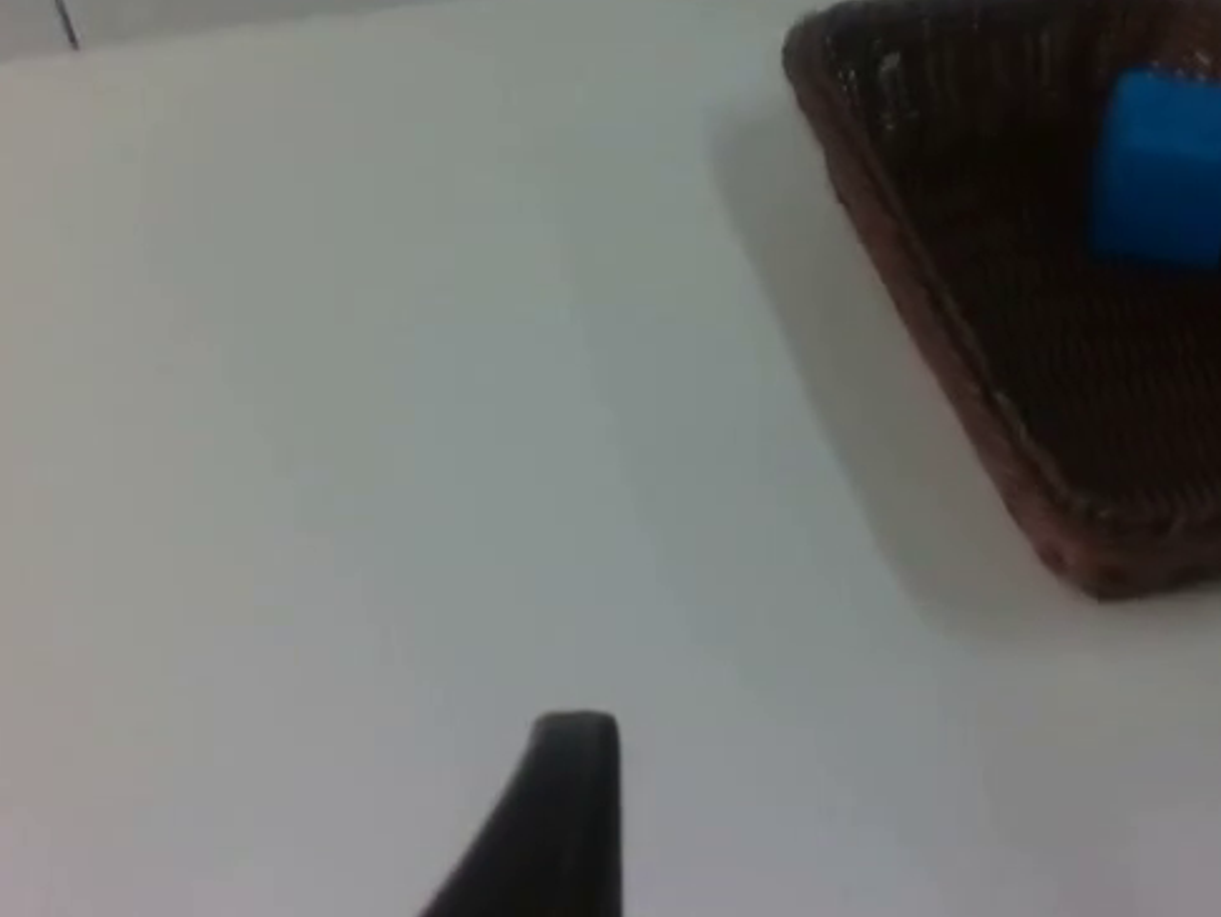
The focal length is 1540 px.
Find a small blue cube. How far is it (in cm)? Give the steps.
Location: (1177, 157)
Endpoints: (1162, 263), (1191, 82)
Size in the image = √((1191 - 1162)² + (263 - 82)²) = 183 px
True size ≈ 6.8 cm
Depth = focal length × true size / size in the image = 1540 × 6.8 / 183 = 57.2 cm
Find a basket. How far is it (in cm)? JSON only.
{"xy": [1177, 428], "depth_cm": 53.3}
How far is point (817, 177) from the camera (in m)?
0.658
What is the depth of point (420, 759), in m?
0.462
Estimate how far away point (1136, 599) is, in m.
0.493
